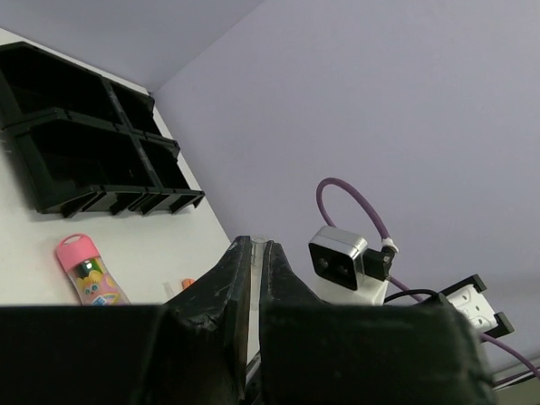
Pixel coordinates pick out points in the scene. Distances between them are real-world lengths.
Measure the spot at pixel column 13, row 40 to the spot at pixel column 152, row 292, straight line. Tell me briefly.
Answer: Straight line: 480 millimeters.
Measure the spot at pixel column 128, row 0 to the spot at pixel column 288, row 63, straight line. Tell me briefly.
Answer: Straight line: 368 millimeters.
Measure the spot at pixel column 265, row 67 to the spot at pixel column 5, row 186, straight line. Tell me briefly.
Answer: Straight line: 626 millimeters.
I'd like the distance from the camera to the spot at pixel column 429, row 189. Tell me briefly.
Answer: I'd estimate 763 millimeters.
